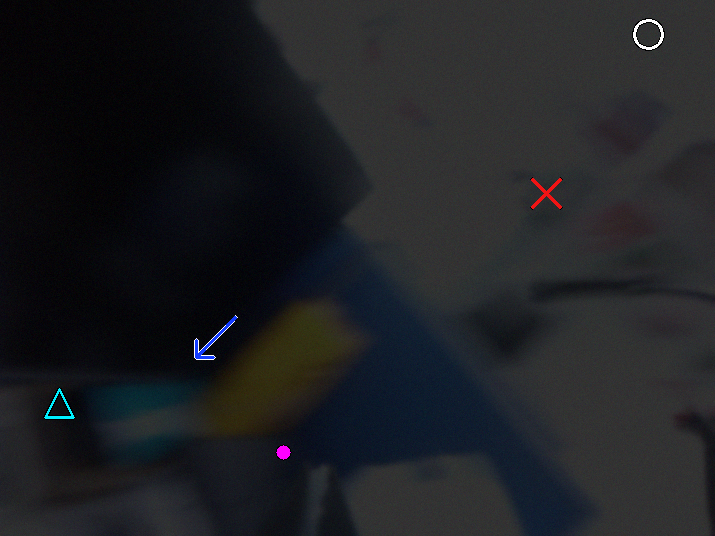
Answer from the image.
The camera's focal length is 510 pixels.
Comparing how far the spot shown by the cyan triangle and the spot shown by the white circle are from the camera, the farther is the spot shown by the white circle.
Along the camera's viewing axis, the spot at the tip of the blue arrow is 0.62 metres out.
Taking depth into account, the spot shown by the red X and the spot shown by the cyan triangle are 2.51 metres apart.
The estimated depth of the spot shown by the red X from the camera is 2.69 metres.
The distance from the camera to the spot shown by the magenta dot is 0.87 metres.
